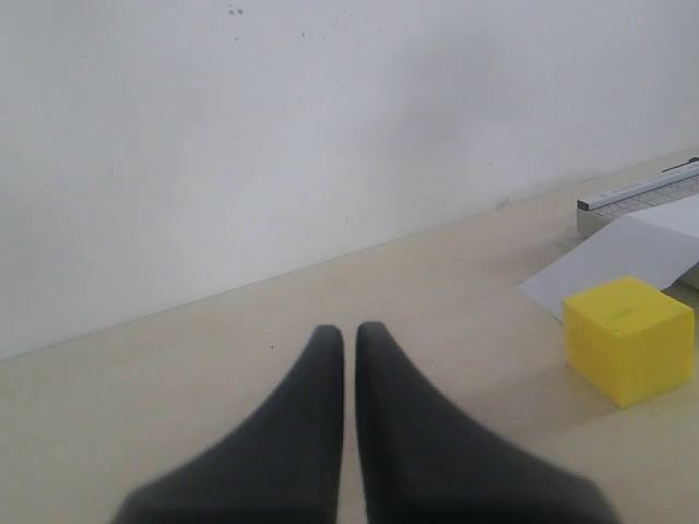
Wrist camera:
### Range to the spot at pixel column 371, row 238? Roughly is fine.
72 centimetres

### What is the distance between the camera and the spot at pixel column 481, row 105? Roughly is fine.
69 centimetres

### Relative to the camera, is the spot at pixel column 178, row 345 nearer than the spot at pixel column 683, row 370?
no

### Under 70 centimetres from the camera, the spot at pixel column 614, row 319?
yes

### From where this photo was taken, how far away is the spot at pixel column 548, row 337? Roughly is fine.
46 centimetres

